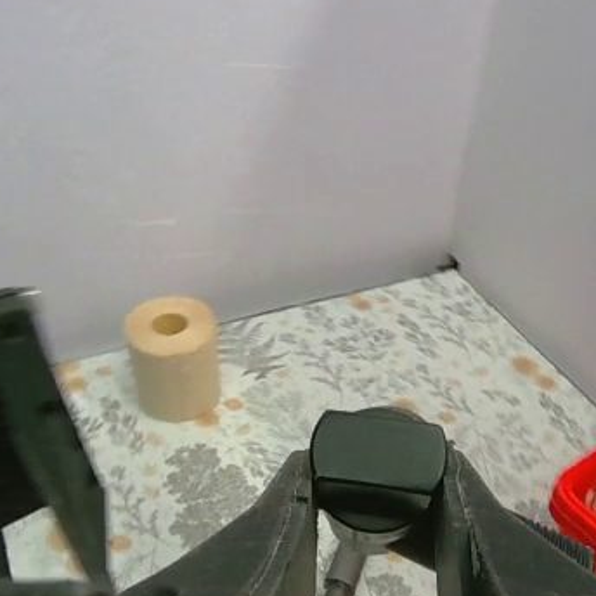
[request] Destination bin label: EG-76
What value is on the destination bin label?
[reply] EG-76
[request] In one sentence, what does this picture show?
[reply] A dark gripper reaches over a floral-patterned surface where a tan roll stands upright and part of a red object shows at the right edge.
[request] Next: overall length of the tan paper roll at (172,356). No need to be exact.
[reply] Looks like 15 cm.
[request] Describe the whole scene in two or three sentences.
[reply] The camera looks past dark gripper parts onto a pale surface printed with grey leaves and orange-brown flowers. A tan cylindrical roll with a hole in its top stands on the left, and a bright red object is partly visible at the right edge. Plain whitish-grey walls rise behind and to the right of the surface.
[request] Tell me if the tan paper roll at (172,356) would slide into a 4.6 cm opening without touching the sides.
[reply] No
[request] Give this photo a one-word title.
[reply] Gripper
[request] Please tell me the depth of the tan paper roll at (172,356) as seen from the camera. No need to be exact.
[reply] Somewhere near 74 cm.
